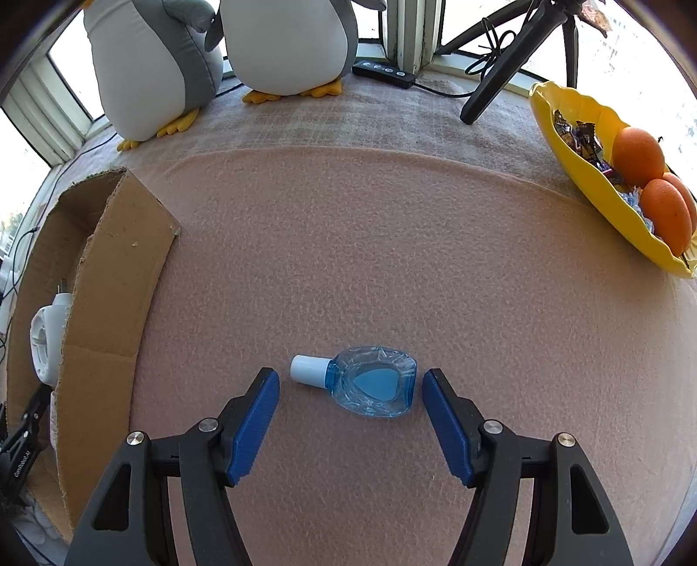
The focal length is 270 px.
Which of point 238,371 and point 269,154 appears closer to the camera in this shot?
point 238,371

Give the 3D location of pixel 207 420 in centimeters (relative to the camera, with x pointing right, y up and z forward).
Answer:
(-4.6, -3.9, 7.3)

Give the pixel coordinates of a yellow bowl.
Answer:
(580,174)

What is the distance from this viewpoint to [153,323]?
13.9 cm

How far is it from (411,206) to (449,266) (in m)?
0.04

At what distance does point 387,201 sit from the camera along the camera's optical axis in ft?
0.50

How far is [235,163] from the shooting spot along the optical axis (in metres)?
0.18

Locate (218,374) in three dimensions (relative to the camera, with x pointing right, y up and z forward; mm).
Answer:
(-70, -38, 128)

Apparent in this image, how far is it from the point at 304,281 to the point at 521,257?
5.02 inches

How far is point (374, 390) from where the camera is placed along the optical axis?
0.358 ft

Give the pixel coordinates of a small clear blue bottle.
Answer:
(370,383)

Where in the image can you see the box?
[113,271]

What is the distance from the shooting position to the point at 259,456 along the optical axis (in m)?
0.11

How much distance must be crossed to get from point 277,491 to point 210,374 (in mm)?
71

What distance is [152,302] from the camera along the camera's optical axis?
5.65 inches

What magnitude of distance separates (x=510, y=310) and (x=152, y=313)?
217 millimetres

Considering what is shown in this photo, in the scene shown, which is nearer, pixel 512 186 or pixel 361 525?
pixel 361 525

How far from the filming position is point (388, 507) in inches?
4.02

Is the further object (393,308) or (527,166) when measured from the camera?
(527,166)

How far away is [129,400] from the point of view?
11.9 centimetres

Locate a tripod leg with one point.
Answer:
[501,74]

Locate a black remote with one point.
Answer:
(384, 71)
